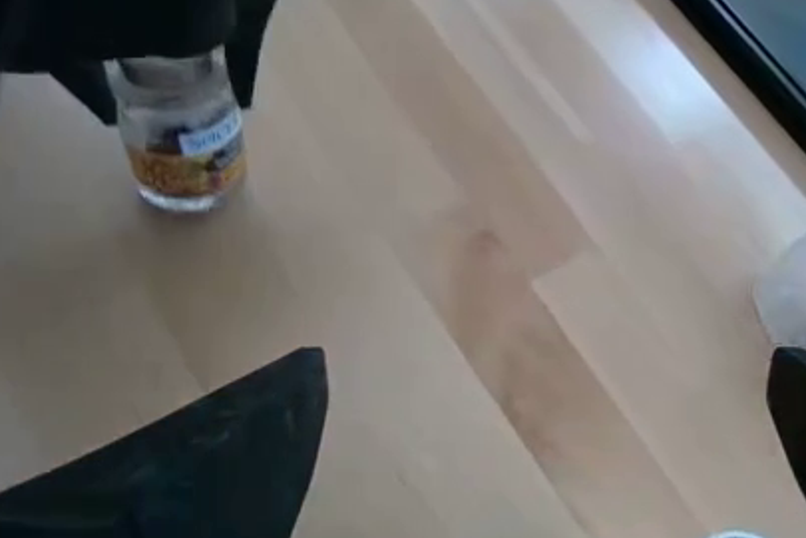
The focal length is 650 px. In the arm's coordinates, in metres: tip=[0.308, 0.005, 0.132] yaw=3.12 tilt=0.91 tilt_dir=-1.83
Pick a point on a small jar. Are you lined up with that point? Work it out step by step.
Small jar: pixel (180, 124)
Spot straight below the gripper: (406, 515)
Gap right in the image: about -0.093 m
Gap up in the image: about 0.110 m
Image right, in the arm's axes = (cos(yaw), sin(yaw)) = (cos(3.12), sin(3.12)) = (-1.000, 0.022)
Image up, in the arm's axes = (-sin(yaw), cos(yaw)) = (-0.022, -1.000)
Move = gap right * image right + gap up * image up = -0.093 * (-1.000, 0.022) + 0.110 * (-0.022, -1.000) = (0.091, -0.112) m
Goal = tip + move = (0.308, 0.005) + (0.091, -0.112) = (0.399, -0.107) m
Length of the move = sqrt(0.091^2 + (-0.112)^2) = 0.144 m
Lined up (within 0.02 m)? 0.144 >= 0.02, so no
